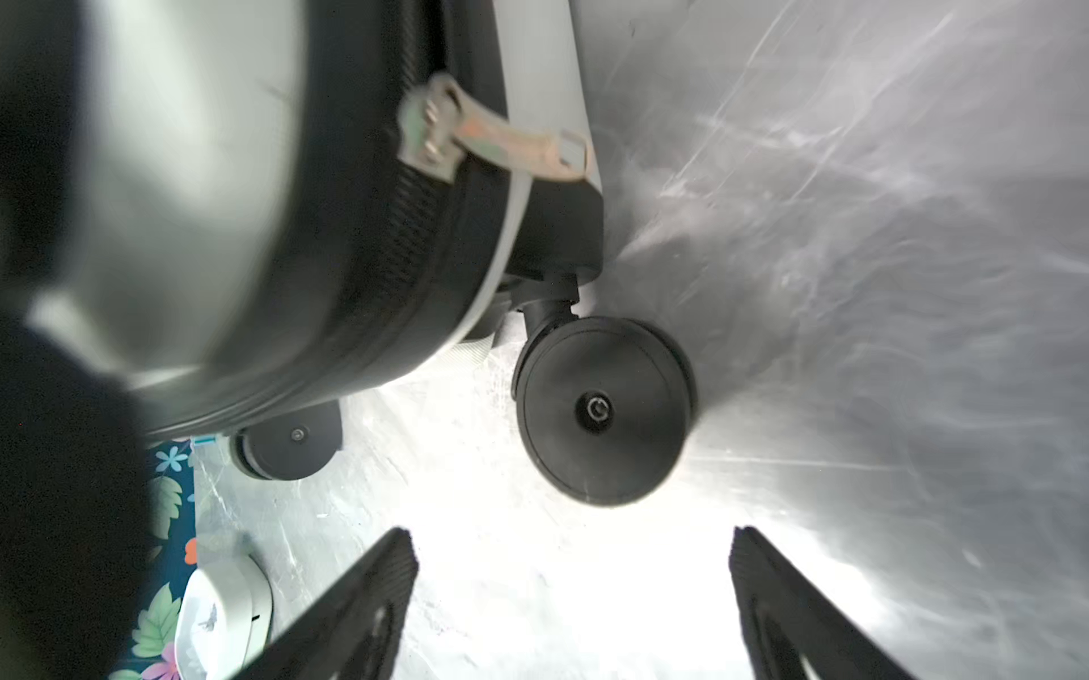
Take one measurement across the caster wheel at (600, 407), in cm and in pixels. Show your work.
Physical size ≈ 5.6 cm
Edge pixels: (520, 369), (682, 446)
Size in the image = √((682 - 520)² + (446 - 369)²) = 179 px
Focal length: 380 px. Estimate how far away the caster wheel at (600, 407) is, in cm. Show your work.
Distance from the camera = focal length × physical size / size in the image = 380 × 5.6 / 179 = 11.9 cm
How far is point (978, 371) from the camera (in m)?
0.11
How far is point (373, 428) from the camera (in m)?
0.27
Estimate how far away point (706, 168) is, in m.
0.15
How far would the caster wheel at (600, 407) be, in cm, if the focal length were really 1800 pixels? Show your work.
Distance from the camera = focal length × physical size / size in the image = 1800 × 5.6 / 179 = 56.3 cm
